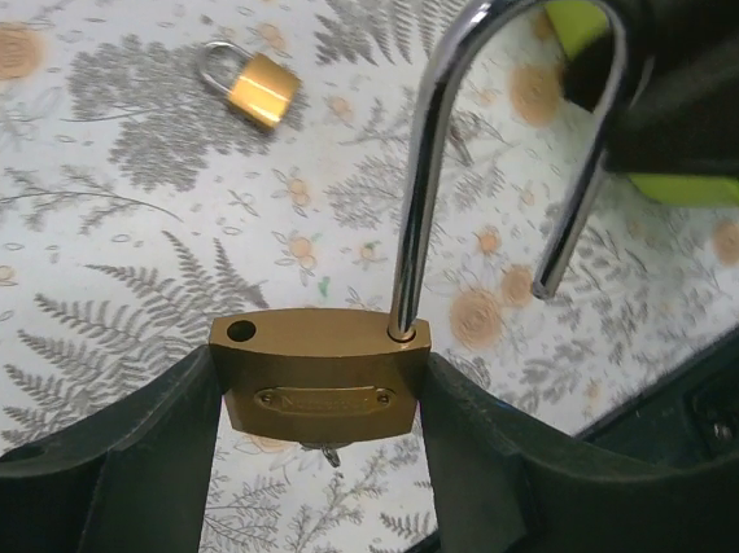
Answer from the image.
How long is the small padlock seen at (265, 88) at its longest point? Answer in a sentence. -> I'd say 6.1 centimeters.
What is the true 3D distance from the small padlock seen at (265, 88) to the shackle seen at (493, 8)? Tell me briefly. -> Estimated: 23.0 centimeters.
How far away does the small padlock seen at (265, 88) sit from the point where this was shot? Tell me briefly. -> 28.9 centimeters.
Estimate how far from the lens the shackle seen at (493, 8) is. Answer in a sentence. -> It's roughly 8.0 centimeters from the lens.
